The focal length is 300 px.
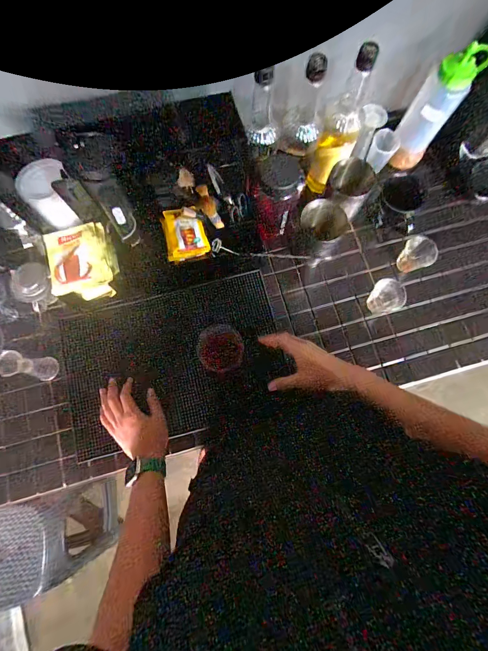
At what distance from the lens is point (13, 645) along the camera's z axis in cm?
118.4

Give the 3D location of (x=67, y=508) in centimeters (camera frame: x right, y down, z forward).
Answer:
(-58.2, 60.1, 99.4)

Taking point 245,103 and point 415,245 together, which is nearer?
point 245,103

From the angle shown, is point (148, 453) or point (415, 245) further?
point (415, 245)

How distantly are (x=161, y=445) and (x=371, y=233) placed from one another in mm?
615

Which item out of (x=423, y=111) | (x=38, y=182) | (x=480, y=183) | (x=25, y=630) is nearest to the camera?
(x=38, y=182)

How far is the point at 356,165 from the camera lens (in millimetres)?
537

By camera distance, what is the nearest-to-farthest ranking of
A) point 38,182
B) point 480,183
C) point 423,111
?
point 38,182 → point 423,111 → point 480,183

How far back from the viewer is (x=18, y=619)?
1.224m

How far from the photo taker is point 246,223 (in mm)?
620

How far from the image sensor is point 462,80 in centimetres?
54.7

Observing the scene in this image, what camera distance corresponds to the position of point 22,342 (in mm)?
616

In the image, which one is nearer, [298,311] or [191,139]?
[191,139]

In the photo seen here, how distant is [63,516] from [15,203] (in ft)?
3.132

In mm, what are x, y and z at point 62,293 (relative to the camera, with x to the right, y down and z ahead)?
(-320, -57, 533)

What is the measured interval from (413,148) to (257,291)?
1.584 feet

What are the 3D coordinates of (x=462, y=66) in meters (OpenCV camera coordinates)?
(0.383, -0.453, 0.530)

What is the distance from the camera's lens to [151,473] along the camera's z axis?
503mm

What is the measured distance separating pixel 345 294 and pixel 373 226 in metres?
0.165

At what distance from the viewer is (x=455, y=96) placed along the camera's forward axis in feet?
1.880

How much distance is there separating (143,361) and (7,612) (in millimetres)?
1451

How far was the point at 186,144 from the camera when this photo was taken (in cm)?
54.9

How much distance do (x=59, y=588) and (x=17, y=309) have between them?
1414 millimetres
